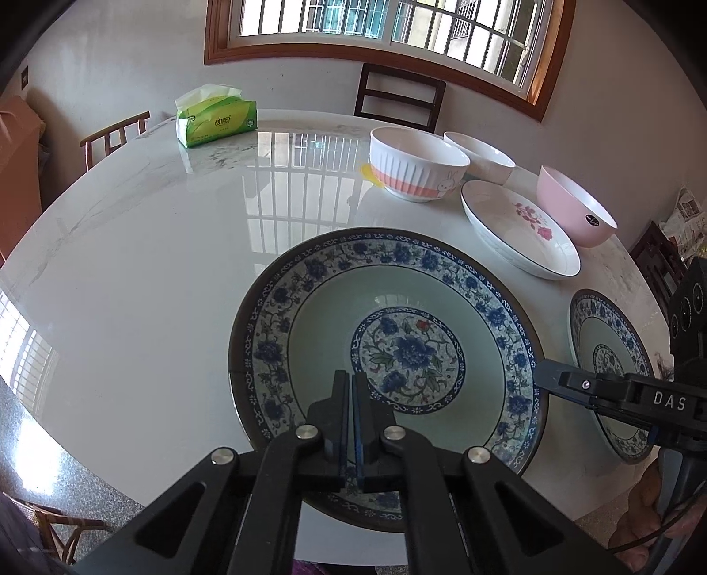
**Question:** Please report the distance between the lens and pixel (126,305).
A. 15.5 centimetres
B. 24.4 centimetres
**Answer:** A.

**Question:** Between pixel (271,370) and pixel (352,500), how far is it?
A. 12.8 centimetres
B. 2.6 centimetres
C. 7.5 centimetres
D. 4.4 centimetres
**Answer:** C.

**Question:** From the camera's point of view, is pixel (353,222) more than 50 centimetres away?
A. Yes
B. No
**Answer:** B.

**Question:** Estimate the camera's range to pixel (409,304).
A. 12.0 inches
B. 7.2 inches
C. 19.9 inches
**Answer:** B.

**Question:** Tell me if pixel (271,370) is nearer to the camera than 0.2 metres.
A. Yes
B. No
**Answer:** A.

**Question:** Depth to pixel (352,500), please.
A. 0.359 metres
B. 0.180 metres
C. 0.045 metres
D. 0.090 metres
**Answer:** D.

